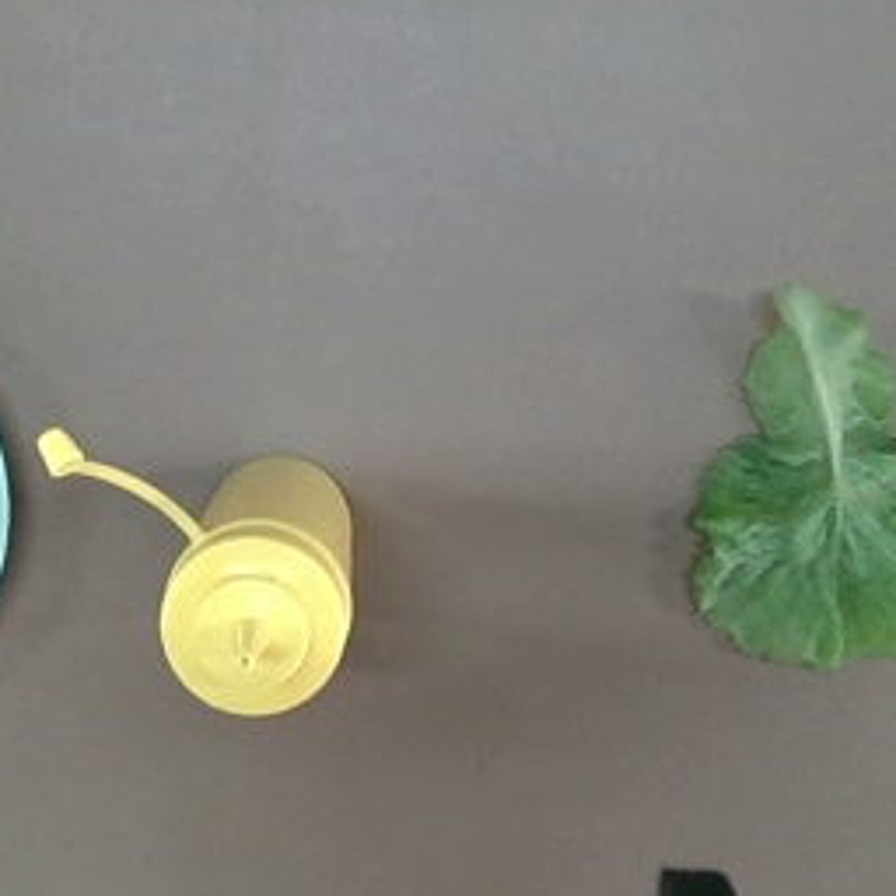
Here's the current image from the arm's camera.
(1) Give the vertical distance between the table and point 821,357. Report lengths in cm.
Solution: 2.1cm.
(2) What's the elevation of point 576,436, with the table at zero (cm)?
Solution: 0.0cm.
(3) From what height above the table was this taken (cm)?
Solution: 59.5cm.
